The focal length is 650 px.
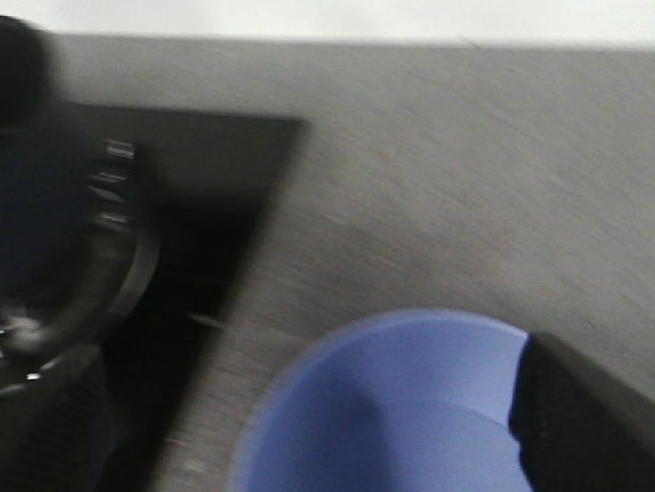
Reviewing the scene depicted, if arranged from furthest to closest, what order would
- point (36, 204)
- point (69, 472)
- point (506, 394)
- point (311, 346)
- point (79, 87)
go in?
point (79, 87), point (311, 346), point (36, 204), point (506, 394), point (69, 472)

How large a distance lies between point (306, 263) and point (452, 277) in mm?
90

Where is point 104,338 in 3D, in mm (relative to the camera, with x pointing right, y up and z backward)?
(-133, -55, -390)

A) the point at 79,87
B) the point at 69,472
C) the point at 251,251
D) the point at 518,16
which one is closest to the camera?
the point at 69,472

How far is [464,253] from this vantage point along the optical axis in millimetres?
394

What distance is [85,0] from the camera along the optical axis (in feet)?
1.949

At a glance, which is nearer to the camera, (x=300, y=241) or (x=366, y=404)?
(x=366, y=404)

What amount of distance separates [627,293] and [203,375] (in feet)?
0.779

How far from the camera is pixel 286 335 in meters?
0.377

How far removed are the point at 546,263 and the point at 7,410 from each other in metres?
0.337

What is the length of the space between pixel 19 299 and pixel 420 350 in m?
0.219

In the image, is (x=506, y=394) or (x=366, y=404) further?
(x=366, y=404)

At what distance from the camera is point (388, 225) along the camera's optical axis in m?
0.416

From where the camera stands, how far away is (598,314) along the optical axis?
0.357m

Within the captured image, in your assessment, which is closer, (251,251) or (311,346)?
(311,346)

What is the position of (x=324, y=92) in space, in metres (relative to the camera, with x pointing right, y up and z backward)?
(-0.002, 0.121, -0.508)

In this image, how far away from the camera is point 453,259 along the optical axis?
391 mm

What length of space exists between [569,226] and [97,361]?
1.113ft

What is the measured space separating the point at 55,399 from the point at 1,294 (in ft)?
0.876

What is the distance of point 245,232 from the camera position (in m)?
0.427

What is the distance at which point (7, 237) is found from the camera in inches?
12.28

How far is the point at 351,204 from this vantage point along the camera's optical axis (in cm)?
43.2

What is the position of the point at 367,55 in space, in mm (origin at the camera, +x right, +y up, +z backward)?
(33, 157, -529)
